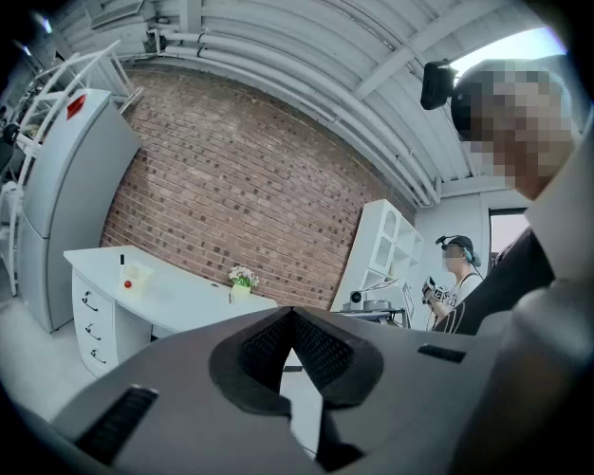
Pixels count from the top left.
The camera's distance to the point at (365, 270) comes out to one hundred eleven centimetres.
The camera's distance to the point at (380, 271) comes out to one hundred sixteen centimetres.
The camera's distance to the point at (394, 162) comes out to one hundred thirty-seven centimetres.
The camera's distance to the point at (373, 210) comes out to one hundred twenty-eight centimetres.
